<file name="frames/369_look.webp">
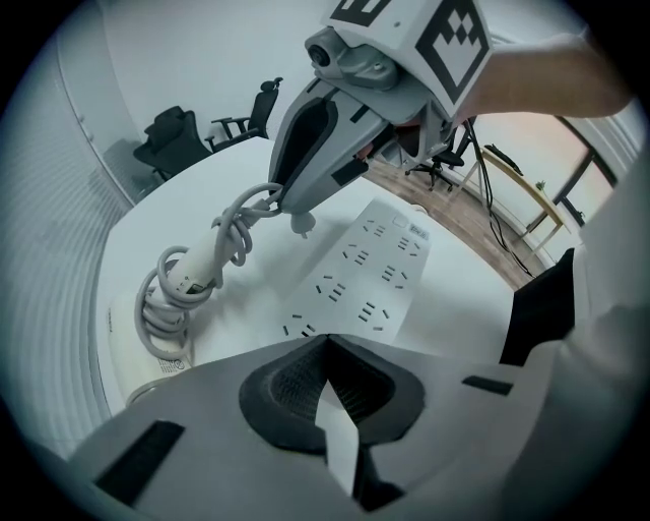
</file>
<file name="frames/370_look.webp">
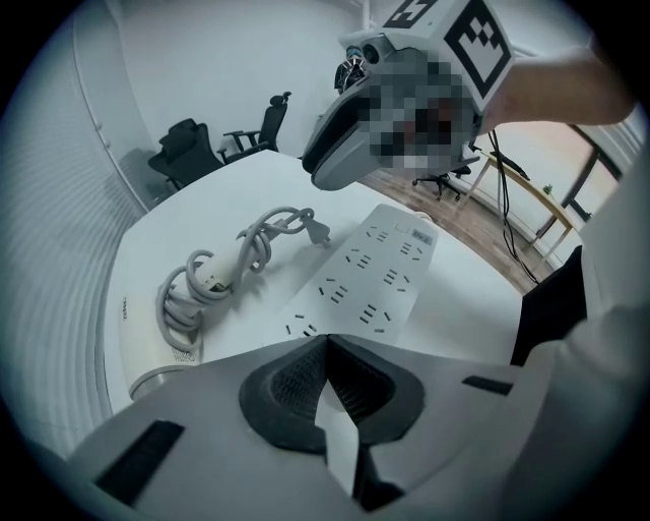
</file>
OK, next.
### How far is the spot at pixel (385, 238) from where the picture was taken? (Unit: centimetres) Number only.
16.3

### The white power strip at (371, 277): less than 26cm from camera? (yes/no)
Yes.

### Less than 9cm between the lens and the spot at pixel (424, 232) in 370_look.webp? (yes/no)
No.

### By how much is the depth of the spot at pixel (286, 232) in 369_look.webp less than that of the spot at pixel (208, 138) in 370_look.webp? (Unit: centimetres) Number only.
100.9

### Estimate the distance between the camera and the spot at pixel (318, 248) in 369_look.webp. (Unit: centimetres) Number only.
19.5

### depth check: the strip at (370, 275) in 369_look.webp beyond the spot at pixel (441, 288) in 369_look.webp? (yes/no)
No.

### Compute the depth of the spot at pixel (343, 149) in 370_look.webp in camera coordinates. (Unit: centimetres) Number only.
9.7

